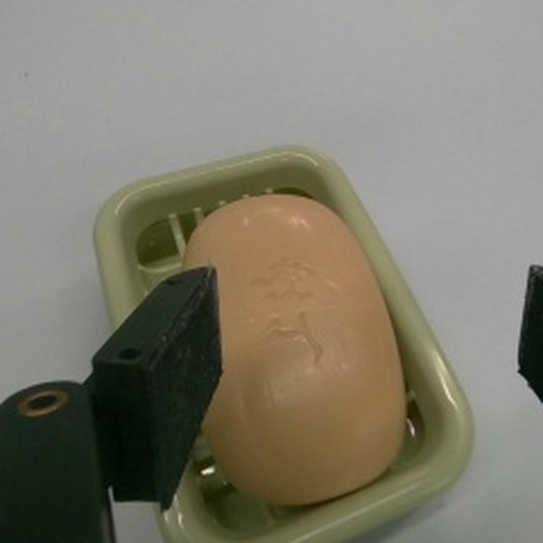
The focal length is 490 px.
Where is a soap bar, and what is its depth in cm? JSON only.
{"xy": [304, 424], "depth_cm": 11.9}
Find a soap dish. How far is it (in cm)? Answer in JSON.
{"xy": [150, 216], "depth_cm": 16.6}
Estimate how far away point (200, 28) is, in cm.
25.7
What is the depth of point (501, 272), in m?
0.19
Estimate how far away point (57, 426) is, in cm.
6.0
